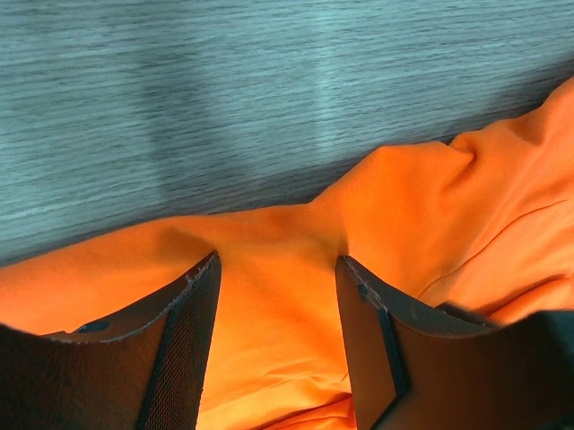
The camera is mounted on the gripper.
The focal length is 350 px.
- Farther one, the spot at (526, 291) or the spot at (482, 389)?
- Farther: the spot at (526, 291)
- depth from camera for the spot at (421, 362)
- 2.4 inches.
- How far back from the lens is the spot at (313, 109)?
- Estimated at 5.3 inches.
